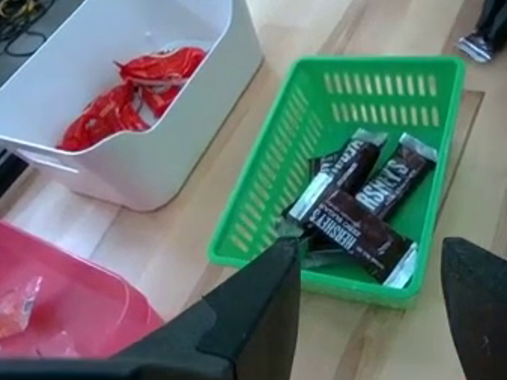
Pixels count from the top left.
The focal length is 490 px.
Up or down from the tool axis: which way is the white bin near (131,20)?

up

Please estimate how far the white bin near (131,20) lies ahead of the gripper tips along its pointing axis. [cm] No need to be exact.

roughly 37 cm

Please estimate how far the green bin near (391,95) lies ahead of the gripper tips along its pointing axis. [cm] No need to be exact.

roughly 22 cm

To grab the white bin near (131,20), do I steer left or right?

left

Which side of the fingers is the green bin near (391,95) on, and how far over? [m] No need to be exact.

0.03 m right

